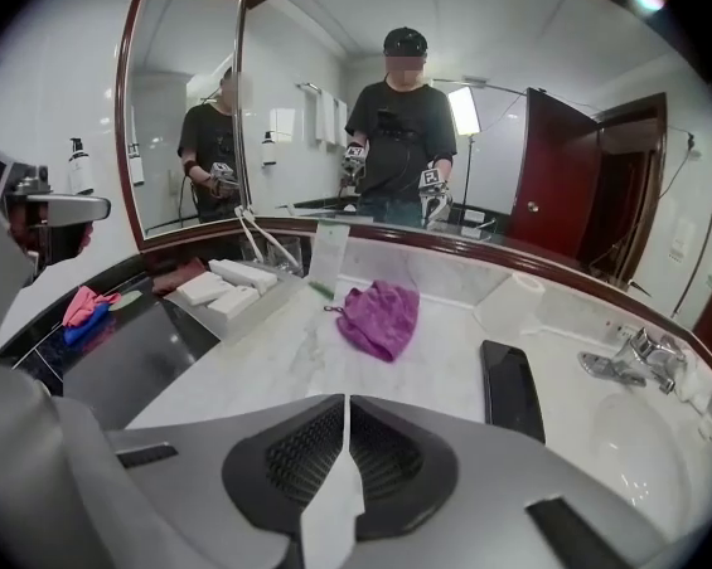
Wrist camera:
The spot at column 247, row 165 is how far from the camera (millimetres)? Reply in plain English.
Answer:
The camera is 724 millimeters from the spot at column 247, row 165.
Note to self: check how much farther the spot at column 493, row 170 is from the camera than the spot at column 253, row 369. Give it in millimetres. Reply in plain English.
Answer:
Estimated 1332 millimeters.
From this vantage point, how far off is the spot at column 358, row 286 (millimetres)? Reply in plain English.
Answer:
Roughly 428 millimeters from the viewpoint.
